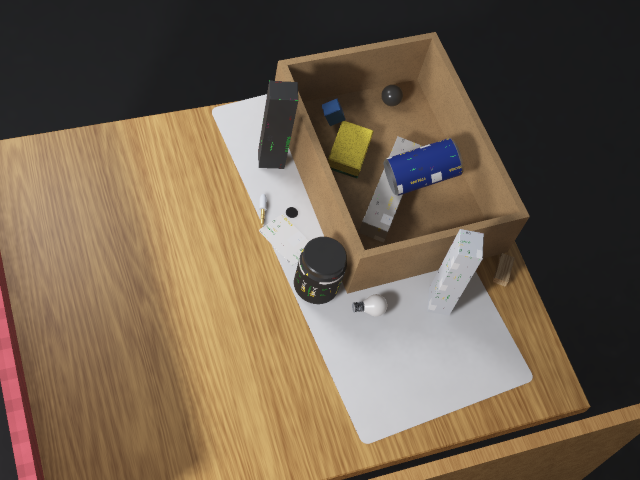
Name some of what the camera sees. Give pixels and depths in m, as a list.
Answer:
- sponge (350, 149): 1.766 m
- block (503, 269): 1.711 m

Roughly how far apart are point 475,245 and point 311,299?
28.6 cm

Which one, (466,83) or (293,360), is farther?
(466,83)

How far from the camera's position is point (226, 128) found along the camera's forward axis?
1.79m

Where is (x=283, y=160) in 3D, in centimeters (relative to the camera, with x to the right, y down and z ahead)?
(-6.3, -13.7, 174.2)

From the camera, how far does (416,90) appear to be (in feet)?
6.21

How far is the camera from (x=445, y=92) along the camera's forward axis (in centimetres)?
180.5

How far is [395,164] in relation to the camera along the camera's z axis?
167.3cm

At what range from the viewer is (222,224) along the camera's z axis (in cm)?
169.4

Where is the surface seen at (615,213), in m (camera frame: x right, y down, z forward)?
(0.830, -0.074, 2.838)

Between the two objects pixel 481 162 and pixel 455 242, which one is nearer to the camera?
pixel 455 242

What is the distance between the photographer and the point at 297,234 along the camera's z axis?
1.70m

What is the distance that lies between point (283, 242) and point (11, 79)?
140.3 centimetres

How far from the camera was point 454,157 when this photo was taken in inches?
65.87

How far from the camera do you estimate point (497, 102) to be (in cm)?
297.7

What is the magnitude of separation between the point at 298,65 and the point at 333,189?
0.851 ft

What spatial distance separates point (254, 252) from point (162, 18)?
148.2 centimetres

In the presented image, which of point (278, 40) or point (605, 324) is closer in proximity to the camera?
point (605, 324)
